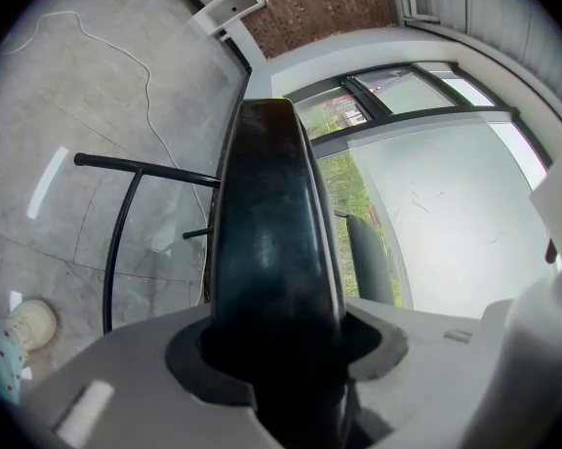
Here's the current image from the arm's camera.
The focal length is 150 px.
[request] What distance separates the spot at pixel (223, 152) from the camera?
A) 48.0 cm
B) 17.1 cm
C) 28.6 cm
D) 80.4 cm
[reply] D
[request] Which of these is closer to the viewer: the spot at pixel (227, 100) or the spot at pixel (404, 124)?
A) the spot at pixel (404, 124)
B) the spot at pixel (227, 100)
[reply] A
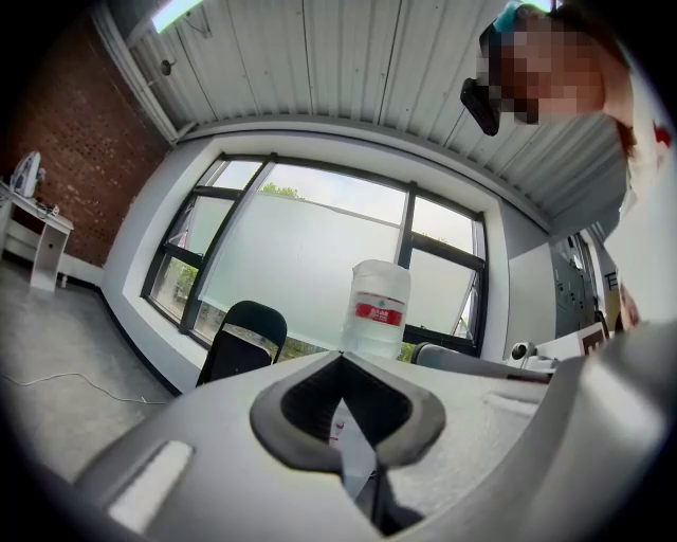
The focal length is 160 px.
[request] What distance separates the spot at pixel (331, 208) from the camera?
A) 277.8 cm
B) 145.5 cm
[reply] B
